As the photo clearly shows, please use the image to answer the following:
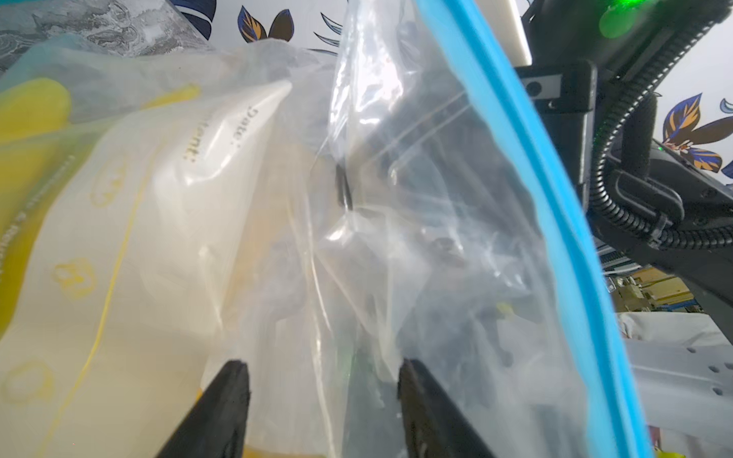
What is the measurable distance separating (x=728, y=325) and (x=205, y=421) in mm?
340

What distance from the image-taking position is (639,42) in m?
0.152

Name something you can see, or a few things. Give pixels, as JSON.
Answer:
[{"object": "bag", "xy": [427, 217]}]

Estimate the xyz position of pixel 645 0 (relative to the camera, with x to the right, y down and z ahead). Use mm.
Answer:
(114, -88, 145)

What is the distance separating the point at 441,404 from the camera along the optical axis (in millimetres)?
83

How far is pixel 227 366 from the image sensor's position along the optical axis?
89mm

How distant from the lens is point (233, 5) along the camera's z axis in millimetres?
445

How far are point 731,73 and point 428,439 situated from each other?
0.622 metres

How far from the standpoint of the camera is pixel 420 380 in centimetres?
8.9

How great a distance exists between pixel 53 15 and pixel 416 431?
1.321ft

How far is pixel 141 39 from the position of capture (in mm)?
325

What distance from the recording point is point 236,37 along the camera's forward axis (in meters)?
0.474

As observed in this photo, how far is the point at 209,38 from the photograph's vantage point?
47.8cm

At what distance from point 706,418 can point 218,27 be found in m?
0.668

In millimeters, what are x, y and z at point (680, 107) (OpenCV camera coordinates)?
(417, -156, 493)
